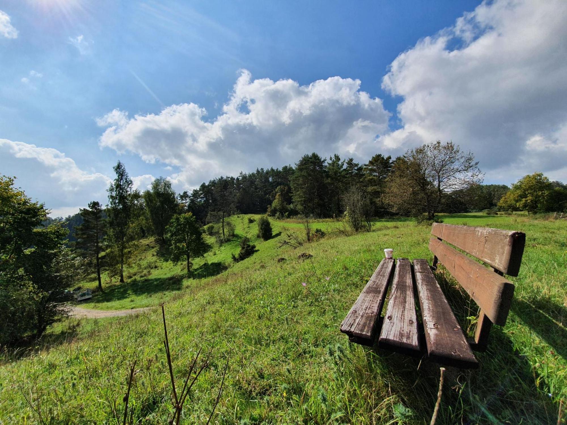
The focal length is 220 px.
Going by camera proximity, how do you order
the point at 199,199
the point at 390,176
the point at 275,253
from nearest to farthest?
1. the point at 275,253
2. the point at 390,176
3. the point at 199,199

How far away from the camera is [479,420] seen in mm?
1407

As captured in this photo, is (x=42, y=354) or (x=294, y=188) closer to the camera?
(x=42, y=354)

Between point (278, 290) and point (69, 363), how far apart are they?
336 centimetres

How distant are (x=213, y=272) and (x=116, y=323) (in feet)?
62.8

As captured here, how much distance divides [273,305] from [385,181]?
39.3 m

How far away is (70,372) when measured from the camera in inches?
108

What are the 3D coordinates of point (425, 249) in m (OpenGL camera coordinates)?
(3.97, -1.05, -6.16)

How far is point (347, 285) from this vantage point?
416 centimetres

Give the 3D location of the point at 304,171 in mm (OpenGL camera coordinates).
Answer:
(4441, 8674, -46188)

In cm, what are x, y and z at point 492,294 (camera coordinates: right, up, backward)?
(135, -53, -142)

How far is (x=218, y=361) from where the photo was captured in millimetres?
2523

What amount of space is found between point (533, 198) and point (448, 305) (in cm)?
6104

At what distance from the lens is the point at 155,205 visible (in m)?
39.8

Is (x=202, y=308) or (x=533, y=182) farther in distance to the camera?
(x=533, y=182)

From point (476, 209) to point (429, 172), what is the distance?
187 ft

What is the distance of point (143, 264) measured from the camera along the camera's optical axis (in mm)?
34094

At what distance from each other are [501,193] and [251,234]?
77.7m

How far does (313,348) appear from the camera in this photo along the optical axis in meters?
2.44

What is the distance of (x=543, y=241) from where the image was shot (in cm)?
537

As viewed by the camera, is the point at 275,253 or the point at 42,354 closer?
the point at 42,354

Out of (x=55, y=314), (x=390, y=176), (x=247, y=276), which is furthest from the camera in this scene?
(x=390, y=176)

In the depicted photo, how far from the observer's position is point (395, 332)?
153 centimetres
